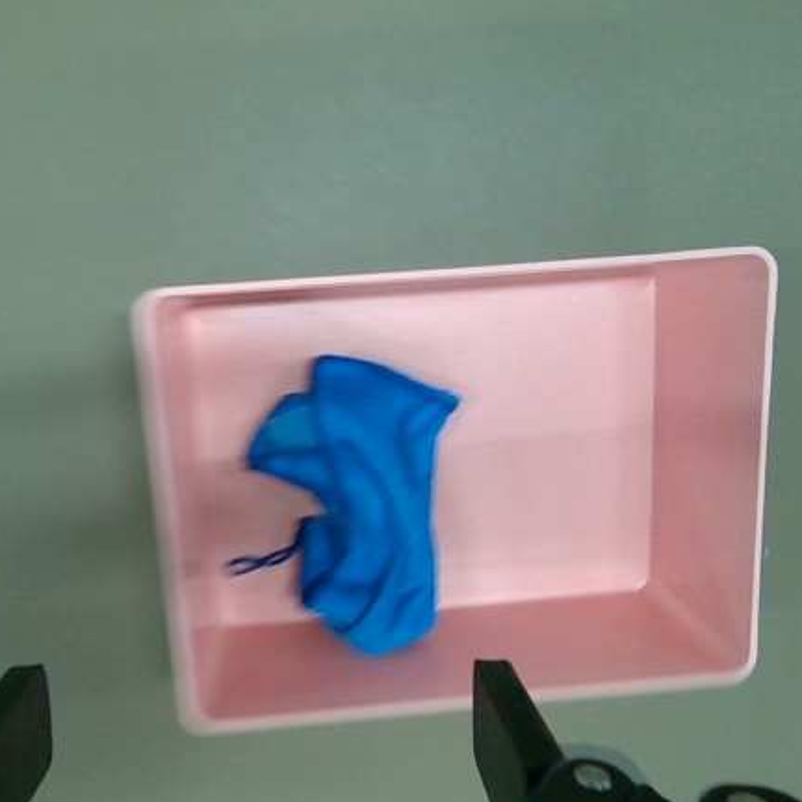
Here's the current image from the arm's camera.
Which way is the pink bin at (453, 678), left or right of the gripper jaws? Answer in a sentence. Measured against the claw, the pink bin at (453, 678) lies right.
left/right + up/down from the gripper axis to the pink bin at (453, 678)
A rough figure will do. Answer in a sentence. Aligning the claw with the pink bin at (453, 678) in gripper coordinates takes 10 cm right and 13 cm down.
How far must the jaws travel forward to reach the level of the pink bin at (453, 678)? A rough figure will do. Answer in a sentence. The pink bin at (453, 678) lies ahead of the gripper tips, along the gripper axis, by 25 cm.
